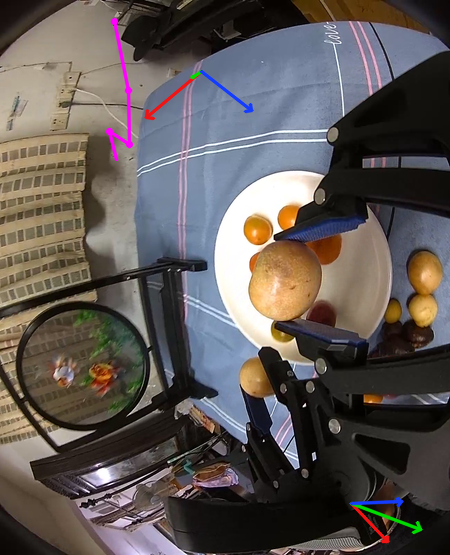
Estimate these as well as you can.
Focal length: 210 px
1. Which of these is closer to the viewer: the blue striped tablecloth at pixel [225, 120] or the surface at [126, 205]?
The blue striped tablecloth at pixel [225, 120] is nearer.
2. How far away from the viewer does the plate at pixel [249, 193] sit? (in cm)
Roughly 27.0 cm from the viewpoint.
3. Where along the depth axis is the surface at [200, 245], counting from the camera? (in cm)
I'd say 40.1 cm.
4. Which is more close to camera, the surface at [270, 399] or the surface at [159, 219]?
The surface at [270, 399], by the look of it.
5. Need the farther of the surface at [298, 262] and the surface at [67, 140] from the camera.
The more distant is the surface at [67, 140].
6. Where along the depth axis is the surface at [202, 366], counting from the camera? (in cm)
Around 50.5 cm.
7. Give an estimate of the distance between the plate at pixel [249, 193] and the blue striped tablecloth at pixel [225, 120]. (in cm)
I get 14.2 cm.
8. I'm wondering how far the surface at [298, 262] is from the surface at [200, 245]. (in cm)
My estimate is 31.9 cm.
